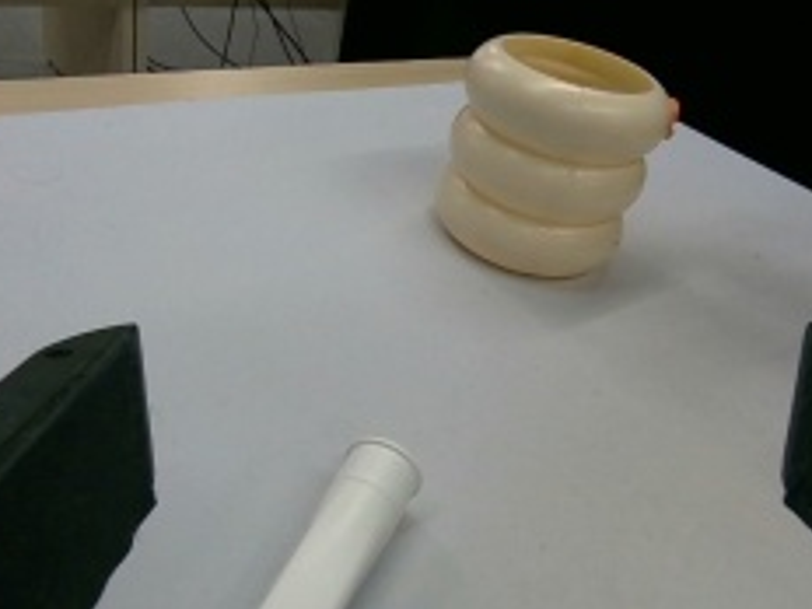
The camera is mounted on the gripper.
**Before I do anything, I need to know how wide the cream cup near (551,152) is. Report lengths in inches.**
3.8 inches

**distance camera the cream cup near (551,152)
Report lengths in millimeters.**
356 millimeters

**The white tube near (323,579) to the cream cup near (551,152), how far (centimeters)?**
22.8 centimeters

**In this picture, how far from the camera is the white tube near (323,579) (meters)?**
0.206 meters

